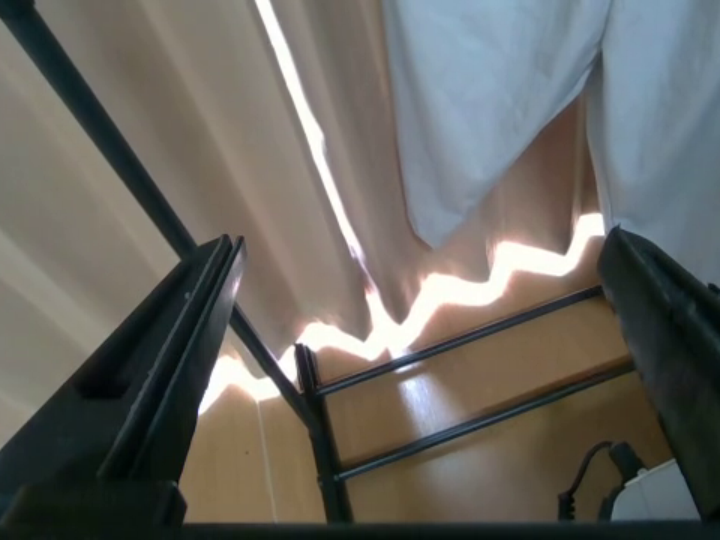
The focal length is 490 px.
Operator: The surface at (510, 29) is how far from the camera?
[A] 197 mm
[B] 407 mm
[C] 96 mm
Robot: [B] 407 mm
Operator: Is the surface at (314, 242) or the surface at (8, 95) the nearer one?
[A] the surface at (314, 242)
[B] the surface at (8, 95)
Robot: [B] the surface at (8, 95)
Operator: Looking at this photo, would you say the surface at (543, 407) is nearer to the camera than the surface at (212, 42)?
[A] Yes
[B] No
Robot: [B] No
